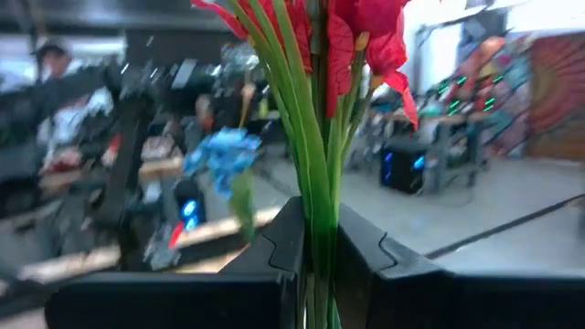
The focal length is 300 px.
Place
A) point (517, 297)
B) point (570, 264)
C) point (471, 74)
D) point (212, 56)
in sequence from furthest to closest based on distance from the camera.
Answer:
point (212, 56), point (471, 74), point (570, 264), point (517, 297)

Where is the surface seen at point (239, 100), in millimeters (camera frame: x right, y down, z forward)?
(-790, -944, 4499)

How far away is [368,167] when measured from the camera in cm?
421.3

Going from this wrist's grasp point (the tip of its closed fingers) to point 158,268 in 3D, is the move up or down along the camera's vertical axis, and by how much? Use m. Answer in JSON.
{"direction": "down", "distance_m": 0.200}

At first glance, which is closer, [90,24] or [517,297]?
[517,297]

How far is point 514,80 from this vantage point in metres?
3.961

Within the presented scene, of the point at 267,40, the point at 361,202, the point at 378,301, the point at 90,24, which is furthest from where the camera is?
the point at 90,24

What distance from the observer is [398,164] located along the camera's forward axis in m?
3.342

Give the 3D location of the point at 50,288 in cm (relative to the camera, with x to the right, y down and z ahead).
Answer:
(-44.4, 23.1, 54.2)

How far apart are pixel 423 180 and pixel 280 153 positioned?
271.3cm

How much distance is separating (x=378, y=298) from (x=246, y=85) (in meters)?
4.916

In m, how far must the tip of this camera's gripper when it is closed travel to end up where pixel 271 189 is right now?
3.592

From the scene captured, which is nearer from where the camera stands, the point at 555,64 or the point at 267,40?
the point at 267,40

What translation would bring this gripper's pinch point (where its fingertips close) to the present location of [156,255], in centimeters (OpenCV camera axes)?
(-30.2, 18.1, 52.8)

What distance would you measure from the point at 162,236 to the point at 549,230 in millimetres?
2930

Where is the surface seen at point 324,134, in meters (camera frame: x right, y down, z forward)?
(0.010, -0.009, 0.091)

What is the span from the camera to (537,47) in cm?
391.8

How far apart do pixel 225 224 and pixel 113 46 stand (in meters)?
4.083

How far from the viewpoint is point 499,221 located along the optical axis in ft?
8.357

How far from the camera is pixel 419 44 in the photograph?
4289mm

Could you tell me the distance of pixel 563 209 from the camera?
8.849 feet

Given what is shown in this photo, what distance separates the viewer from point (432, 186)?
3.297 m

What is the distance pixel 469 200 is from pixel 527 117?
7.168 feet

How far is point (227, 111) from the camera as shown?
4447 millimetres

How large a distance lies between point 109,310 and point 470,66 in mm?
4913

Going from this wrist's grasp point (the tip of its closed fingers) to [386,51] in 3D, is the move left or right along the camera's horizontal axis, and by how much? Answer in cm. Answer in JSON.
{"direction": "right", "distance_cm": 1.8}

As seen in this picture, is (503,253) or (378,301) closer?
(378,301)
